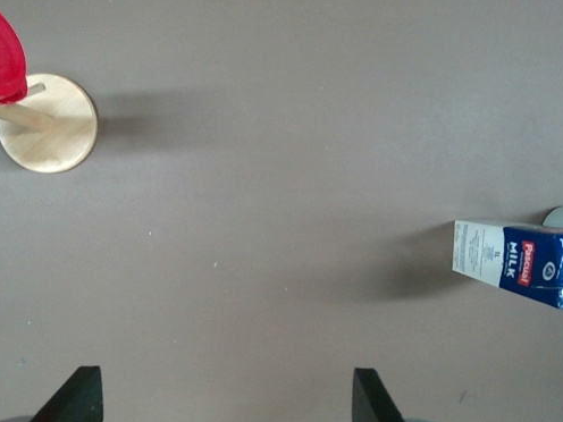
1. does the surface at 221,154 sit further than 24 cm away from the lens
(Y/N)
Y
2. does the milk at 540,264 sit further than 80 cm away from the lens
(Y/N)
N
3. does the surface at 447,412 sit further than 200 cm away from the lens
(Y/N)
N
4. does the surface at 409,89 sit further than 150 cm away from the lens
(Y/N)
N
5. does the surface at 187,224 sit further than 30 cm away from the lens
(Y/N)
Y
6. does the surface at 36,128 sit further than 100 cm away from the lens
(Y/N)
N
